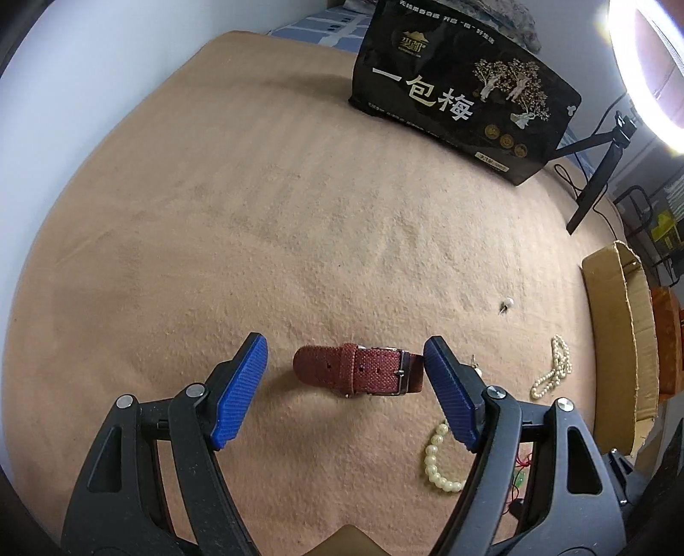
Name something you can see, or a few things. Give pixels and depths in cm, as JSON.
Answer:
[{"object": "metal buckle", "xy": [404, 373], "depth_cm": 10.0}]

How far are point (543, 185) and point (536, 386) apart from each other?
0.958 ft

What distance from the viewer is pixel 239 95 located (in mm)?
224

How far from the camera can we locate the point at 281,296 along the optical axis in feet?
0.50

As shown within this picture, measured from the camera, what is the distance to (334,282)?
0.540 feet

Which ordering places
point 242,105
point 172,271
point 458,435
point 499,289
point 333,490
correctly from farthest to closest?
point 242,105, point 499,289, point 172,271, point 333,490, point 458,435

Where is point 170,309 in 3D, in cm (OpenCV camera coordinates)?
(-10.5, 2.4, 13.4)

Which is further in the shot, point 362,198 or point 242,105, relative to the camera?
point 242,105

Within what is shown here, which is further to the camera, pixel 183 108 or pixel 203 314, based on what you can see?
pixel 183 108

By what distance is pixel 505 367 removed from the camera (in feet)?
0.54

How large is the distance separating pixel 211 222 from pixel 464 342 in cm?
19.3

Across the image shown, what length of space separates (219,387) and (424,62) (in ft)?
0.96

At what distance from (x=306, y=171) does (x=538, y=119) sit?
0.25 metres

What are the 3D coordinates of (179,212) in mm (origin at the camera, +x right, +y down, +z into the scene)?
(-117, -41, 159)

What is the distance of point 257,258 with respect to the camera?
15.9cm

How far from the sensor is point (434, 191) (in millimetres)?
218

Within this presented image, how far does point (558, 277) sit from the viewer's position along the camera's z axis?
0.716ft

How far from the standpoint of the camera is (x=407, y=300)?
170 millimetres
